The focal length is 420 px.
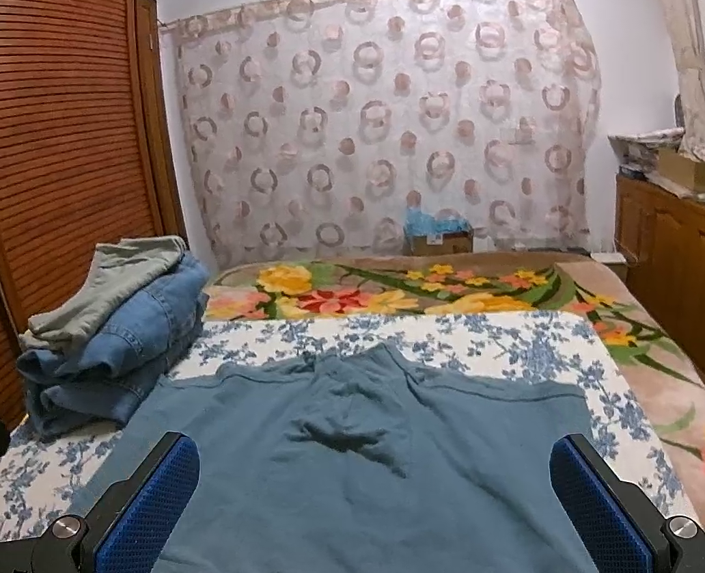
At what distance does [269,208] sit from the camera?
2346 millimetres

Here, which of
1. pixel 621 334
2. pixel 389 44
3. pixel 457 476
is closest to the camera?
pixel 457 476

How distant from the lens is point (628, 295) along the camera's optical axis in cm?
108.9

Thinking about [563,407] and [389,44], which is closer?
[563,407]

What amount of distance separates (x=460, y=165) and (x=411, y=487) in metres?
2.09

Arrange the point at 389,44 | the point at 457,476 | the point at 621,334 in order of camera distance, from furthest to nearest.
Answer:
the point at 389,44 → the point at 621,334 → the point at 457,476

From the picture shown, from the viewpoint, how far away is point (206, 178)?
2.35 m

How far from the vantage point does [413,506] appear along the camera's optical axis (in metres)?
0.19

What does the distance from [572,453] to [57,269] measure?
3.898ft

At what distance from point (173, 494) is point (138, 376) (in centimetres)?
25.6

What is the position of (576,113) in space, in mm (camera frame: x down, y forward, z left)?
(-895, 1877, -1105)

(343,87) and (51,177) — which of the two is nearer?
(51,177)

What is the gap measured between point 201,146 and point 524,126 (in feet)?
5.64

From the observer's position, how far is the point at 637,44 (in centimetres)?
167.6

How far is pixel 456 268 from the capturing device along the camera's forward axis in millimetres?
1413

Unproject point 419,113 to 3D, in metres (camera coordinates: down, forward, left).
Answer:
(-0.866, 2.062, -0.324)

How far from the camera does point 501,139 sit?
79.36 inches

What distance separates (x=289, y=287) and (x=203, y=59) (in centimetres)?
164.6

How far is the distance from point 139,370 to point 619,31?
8.177 feet

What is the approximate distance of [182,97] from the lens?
7.256ft

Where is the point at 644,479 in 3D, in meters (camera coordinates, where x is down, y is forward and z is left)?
(0.096, 0.174, -0.152)

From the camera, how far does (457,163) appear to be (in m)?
2.10

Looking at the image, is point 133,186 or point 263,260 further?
point 263,260
